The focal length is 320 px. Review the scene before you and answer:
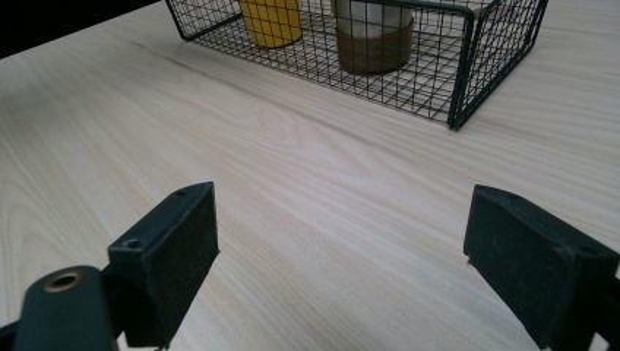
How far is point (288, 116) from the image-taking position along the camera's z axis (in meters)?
0.26

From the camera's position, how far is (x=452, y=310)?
0.445 ft

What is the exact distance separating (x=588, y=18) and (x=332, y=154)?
30.1 centimetres

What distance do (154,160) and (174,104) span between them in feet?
0.26

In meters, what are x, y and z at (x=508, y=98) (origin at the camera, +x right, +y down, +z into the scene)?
(0.148, -0.058, 0.234)

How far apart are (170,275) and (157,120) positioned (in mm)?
250

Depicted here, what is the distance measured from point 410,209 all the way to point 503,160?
0.07 meters

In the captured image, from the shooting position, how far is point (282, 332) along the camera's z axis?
140 millimetres

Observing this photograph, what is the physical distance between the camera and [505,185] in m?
0.18

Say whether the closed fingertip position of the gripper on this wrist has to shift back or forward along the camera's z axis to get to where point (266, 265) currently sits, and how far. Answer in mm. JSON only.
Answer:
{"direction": "forward", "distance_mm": 53}

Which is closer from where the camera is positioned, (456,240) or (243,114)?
(456,240)

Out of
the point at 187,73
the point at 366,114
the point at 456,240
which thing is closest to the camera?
the point at 456,240

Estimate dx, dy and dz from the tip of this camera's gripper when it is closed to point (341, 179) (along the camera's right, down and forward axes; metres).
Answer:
(0.012, -0.007, 0.088)

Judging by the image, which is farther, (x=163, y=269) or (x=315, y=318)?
(x=315, y=318)

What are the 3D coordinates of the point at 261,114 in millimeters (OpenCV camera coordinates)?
(-40, -52, 266)

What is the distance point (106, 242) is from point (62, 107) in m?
0.23

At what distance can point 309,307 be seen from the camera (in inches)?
5.76

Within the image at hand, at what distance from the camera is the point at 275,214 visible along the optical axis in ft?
0.62

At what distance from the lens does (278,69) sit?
0.32 metres

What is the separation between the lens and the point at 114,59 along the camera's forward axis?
1.350 ft

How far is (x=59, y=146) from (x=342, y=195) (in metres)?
0.26

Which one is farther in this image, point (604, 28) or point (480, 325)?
point (604, 28)

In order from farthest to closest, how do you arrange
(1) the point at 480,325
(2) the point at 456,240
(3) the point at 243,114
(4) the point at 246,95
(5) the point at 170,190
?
(4) the point at 246,95 > (3) the point at 243,114 > (5) the point at 170,190 > (2) the point at 456,240 > (1) the point at 480,325

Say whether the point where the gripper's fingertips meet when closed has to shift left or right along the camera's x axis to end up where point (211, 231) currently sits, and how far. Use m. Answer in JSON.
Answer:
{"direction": "left", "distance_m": 0.037}

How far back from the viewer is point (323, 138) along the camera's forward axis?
232 mm

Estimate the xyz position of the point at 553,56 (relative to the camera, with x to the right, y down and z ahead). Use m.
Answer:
(0.206, -0.102, 0.266)

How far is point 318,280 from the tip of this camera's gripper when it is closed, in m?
0.06
